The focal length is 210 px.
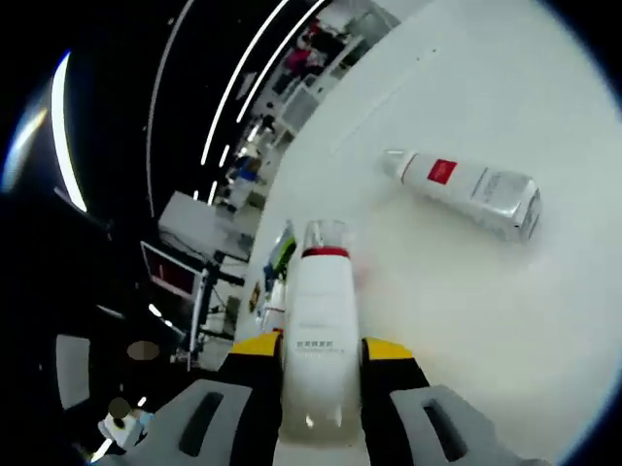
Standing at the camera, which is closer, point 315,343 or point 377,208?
point 315,343

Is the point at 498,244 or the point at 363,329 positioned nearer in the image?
the point at 498,244

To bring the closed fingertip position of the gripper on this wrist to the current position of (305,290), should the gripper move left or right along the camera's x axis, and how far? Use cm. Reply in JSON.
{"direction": "left", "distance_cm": 2.1}

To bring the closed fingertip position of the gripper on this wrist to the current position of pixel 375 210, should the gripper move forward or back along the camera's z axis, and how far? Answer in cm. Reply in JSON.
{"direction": "forward", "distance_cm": 5.4}

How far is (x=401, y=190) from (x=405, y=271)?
0.232 ft

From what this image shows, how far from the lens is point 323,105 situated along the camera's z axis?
67.9cm

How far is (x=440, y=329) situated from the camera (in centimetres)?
9.1

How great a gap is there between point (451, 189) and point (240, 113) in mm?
4981

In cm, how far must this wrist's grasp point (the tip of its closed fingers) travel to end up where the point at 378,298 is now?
3.4

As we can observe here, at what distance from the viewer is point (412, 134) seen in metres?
0.17

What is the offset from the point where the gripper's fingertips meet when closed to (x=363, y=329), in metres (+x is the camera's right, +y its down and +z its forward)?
(0.018, 0.009, 0.012)

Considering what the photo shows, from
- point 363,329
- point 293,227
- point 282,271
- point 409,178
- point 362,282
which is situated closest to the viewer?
point 409,178

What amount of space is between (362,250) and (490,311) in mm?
120

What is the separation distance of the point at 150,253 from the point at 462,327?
774mm

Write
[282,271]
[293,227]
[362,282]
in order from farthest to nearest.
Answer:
[293,227]
[282,271]
[362,282]

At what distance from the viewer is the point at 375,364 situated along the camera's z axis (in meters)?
0.08

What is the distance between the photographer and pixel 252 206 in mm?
3627

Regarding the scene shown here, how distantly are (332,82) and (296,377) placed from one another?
233.9 cm

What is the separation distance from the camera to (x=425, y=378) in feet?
0.21

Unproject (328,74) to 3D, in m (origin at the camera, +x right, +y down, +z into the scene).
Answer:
(0.042, -1.754, 1.615)

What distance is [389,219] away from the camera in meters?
0.16

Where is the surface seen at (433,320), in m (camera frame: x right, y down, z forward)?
(0.061, 0.044, 0.097)

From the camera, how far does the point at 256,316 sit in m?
0.38

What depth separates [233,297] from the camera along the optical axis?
6.006 ft

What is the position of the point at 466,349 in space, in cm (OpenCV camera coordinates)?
(7.1, 5.3, 7.3)

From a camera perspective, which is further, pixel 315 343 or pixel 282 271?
pixel 282 271

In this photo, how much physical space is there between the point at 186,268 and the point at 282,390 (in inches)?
24.26
